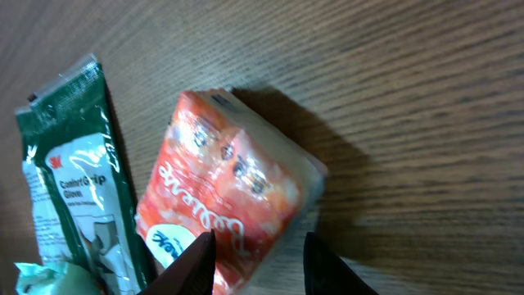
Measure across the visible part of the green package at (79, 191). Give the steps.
True size ≈ 13.5 cm
Endpoints: (57, 79), (97, 276)
Size in pixels = √((97 − 57)² + (276 − 79)²) = 201 px
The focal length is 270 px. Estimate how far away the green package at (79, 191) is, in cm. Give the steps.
Depth = focal length × true size / size in pixels = 270 × 13.5 / 201 = 18.1 cm
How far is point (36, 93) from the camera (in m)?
0.20
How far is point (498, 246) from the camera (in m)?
0.07
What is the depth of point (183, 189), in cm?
9.4
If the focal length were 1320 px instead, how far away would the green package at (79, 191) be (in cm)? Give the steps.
Depth = focal length × true size / size in pixels = 1320 × 13.5 / 201 = 88.7 cm
